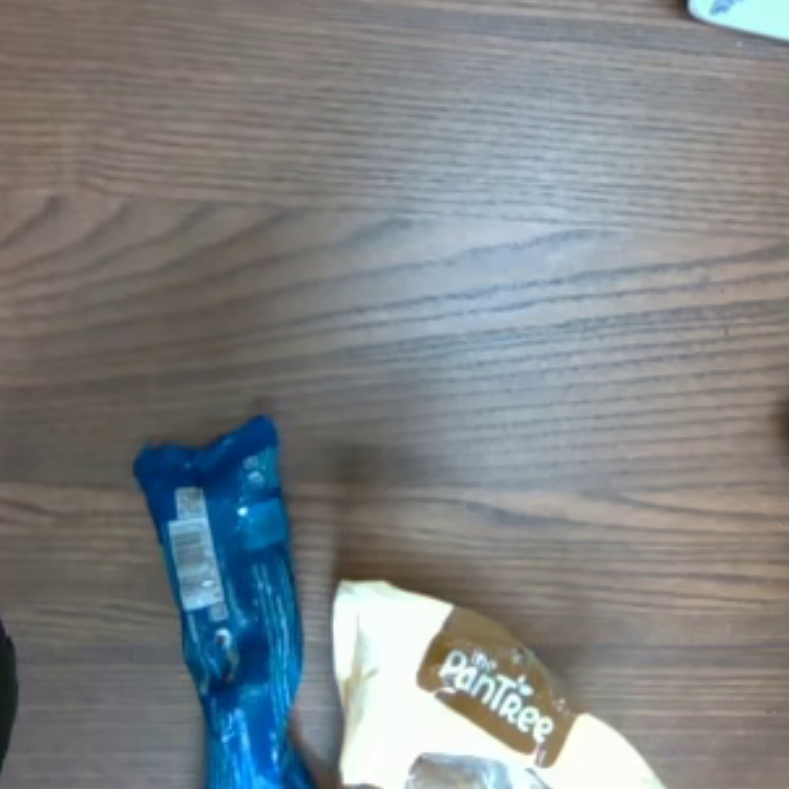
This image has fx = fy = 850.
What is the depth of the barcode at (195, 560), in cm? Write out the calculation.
Physical span ≈ 5.0 cm
Edge pixels: (183, 488), (203, 608)
Span in pixels = √((203 - 183)² + (608 - 488)²) = 122 px
Depth = focal length × physical span / span in pixels = 850 × 5.0 / 122 = 34.8 cm
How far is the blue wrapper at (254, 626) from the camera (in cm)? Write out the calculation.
Physical span ≈ 4.7 cm
Edge pixels: (182, 637), (298, 621)
Span in pixels = √((298 - 182)² + (637 - 621)²) = 117 px
Depth = focal length × physical span / span in pixels = 850 × 4.7 / 117 = 34.1 cm
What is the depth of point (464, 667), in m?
0.34
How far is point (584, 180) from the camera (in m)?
0.38
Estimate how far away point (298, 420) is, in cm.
37.3
